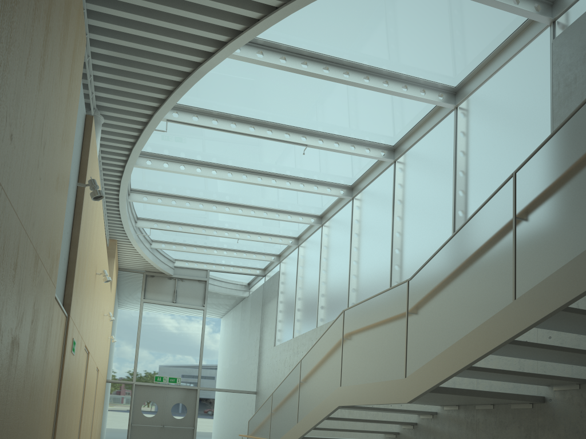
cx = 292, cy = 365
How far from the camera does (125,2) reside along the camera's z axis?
197 inches

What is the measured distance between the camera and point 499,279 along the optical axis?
368 cm

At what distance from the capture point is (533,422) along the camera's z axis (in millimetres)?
5177

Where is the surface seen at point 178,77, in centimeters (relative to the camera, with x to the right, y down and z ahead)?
(-142, -357, 603)

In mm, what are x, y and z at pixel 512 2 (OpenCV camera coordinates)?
(2399, -3965, 5314)

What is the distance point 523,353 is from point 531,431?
1491 mm

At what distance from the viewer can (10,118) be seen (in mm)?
2054

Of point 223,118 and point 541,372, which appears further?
point 223,118

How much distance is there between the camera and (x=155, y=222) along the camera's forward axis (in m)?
12.3

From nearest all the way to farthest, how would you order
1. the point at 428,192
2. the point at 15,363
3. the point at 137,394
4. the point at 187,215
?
the point at 15,363 → the point at 428,192 → the point at 187,215 → the point at 137,394

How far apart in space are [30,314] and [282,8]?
13.6ft

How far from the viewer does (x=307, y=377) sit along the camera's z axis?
7396 millimetres

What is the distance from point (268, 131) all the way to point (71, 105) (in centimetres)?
518

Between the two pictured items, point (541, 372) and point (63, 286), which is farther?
point (541, 372)

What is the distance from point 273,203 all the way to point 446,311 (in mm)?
7850

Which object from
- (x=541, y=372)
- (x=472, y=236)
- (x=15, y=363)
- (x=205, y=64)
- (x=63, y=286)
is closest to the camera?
(x=15, y=363)

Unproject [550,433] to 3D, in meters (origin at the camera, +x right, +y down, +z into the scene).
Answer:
(2.63, 0.70, 4.96)

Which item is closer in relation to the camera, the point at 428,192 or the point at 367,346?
the point at 367,346

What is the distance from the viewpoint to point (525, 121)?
5760 millimetres

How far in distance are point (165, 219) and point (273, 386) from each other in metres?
5.51

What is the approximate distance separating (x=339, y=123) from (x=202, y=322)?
9.13 metres

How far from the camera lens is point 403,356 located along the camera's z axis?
4.86 meters

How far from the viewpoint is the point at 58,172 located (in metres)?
3.27
